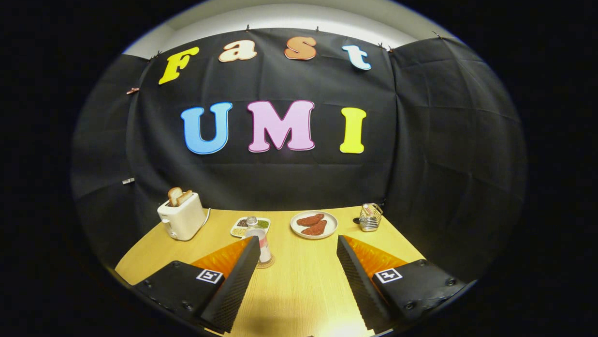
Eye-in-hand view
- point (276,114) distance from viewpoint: 0.748m
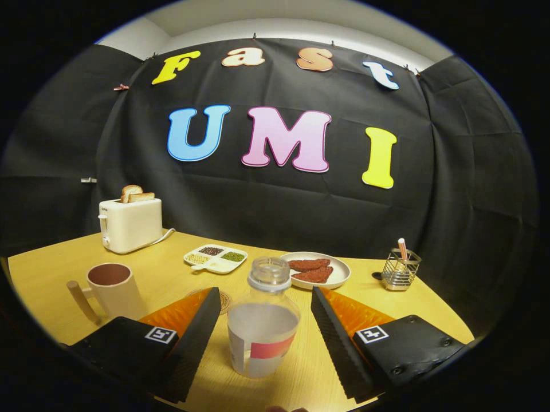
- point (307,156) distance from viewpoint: 0.675m
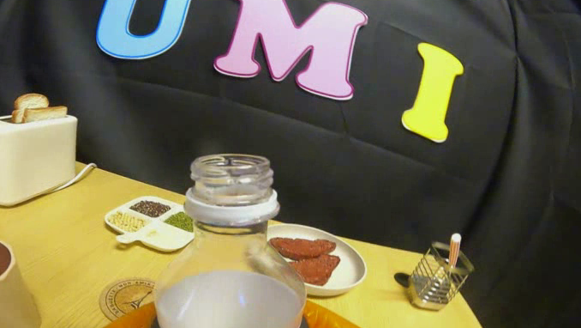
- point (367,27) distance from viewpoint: 0.605m
